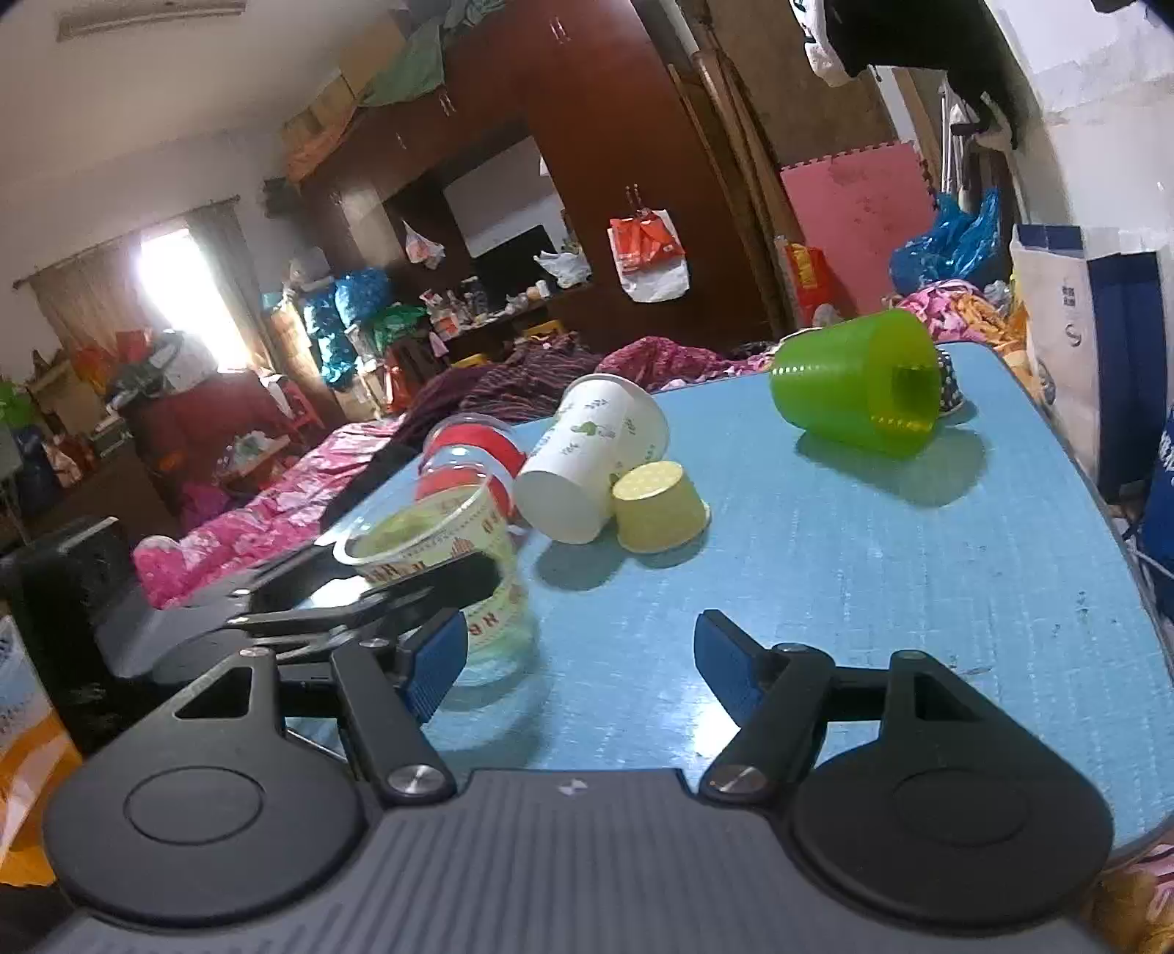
gripper opening for the small yellow cup at column 662, row 511: 1.6 inches.
distance from camera to the green plastic cup at column 862, row 382: 8.9 inches.
range to the white paper cup at column 609, row 428: 11.3 inches.
sensor-to-small yellow cup at column 662, row 511 distance: 10.0 inches.
